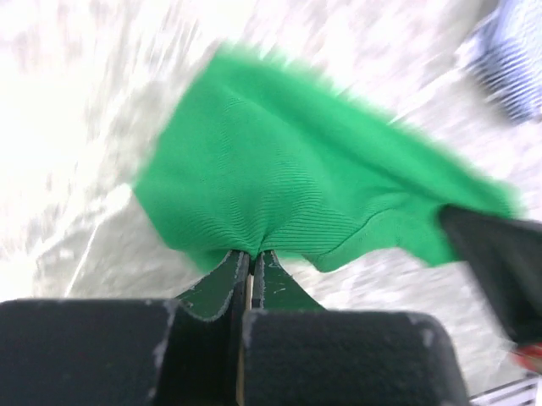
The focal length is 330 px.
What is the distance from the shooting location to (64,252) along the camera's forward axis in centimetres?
23.8

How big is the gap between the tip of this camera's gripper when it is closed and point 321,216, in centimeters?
4.0

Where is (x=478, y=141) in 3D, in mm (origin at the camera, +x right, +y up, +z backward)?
(313, 95, -492)

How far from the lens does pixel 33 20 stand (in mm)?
222

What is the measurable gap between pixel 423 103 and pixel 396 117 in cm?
5.5

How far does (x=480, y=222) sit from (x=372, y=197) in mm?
65

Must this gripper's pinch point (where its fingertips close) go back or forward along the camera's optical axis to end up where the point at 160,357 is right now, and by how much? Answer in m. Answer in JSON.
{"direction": "back", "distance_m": 0.115}

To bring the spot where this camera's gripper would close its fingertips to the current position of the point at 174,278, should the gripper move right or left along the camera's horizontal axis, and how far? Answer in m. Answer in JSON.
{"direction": "left", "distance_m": 0.075}

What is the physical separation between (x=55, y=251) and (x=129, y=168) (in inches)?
3.11

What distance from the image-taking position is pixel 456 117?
0.462m

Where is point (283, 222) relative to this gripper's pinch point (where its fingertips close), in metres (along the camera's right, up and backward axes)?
(0.012, 0.010, -0.009)

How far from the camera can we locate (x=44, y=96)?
8.93 inches

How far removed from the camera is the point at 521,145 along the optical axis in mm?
555

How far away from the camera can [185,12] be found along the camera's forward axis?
0.886 ft

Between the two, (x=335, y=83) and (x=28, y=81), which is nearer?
(x=28, y=81)

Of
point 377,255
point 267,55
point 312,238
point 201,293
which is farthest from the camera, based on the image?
point 377,255

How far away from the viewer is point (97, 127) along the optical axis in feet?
0.801

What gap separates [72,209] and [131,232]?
45 mm

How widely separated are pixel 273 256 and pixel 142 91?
0.204 metres

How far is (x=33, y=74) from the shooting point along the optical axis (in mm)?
223

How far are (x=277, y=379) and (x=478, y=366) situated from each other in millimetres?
651

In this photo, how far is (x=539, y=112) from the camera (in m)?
0.551

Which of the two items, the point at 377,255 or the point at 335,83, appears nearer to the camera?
the point at 335,83

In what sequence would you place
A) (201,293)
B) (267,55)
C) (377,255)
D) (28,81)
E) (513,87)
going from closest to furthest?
(201,293)
(28,81)
(267,55)
(377,255)
(513,87)

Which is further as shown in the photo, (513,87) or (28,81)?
(513,87)

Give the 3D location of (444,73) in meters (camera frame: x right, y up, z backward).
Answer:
(0.235, 0.178, -0.443)

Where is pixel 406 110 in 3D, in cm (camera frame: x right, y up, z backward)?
(16.9, 11.8, -40.9)
